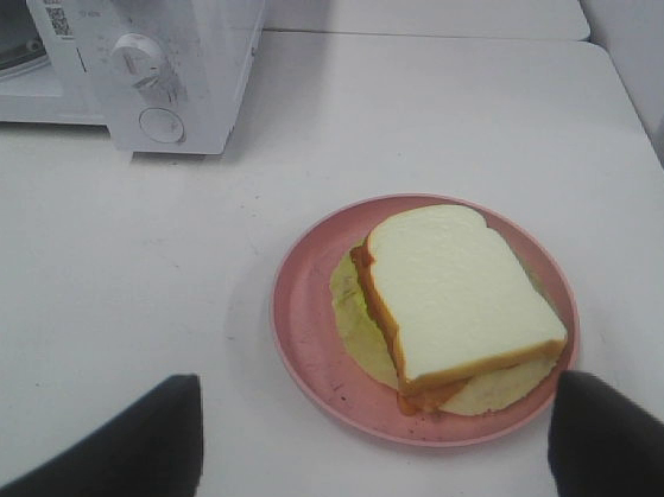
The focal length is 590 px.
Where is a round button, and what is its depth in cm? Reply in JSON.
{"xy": [159, 123], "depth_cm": 49.0}
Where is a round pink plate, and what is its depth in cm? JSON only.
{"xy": [318, 362], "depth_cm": 39.8}
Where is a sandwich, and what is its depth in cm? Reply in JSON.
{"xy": [444, 319], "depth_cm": 36.7}
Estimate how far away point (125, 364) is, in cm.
40.0
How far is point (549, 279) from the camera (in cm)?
42.5
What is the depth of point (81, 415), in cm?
37.6
